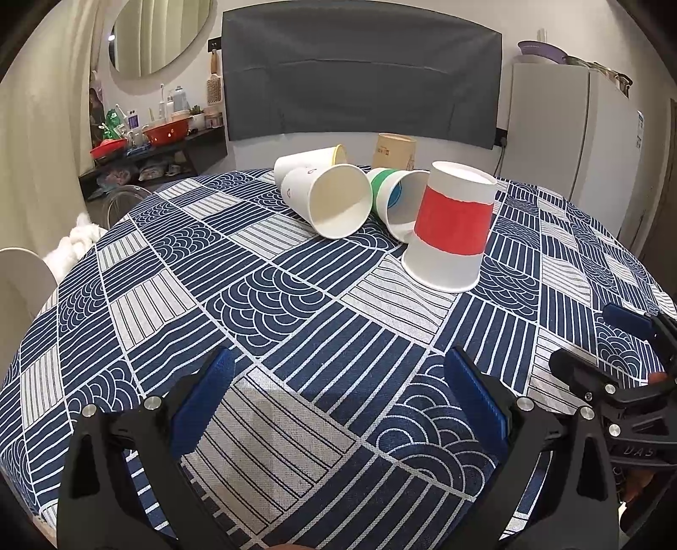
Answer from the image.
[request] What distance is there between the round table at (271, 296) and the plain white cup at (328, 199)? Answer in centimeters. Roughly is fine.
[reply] About 11 centimeters.
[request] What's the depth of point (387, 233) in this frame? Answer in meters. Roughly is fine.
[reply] About 0.26 meters.
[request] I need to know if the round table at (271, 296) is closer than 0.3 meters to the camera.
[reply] Yes.
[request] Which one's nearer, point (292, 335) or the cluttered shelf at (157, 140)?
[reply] Point (292, 335).
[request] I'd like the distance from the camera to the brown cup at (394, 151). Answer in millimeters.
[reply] About 298 millimeters.
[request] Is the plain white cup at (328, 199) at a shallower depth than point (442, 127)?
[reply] Yes.
